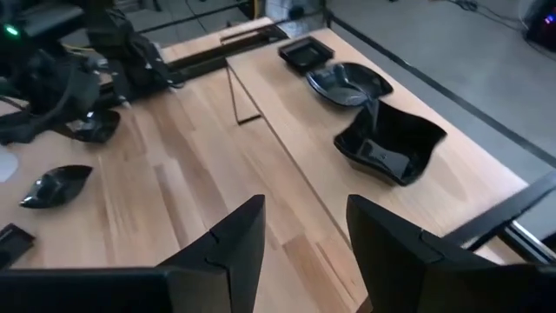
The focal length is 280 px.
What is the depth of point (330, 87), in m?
0.377
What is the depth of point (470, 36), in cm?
231.1
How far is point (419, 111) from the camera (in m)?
0.361
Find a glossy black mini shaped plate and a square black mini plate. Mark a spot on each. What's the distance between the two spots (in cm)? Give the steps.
Glossy black mini shaped plate: at (56, 188), depth ~ 47.2 cm
Square black mini plate: at (306, 53), depth ~ 42.7 cm
Difference across the image ~ 46.9 cm
Depth difference = 47.2 - 42.7 = 4.5 cm
Straight-line distance = sqrt(difference across the image**2 + depth difference**2) = sqrt(46.9**2 + 4.5**2) = 47.1 cm
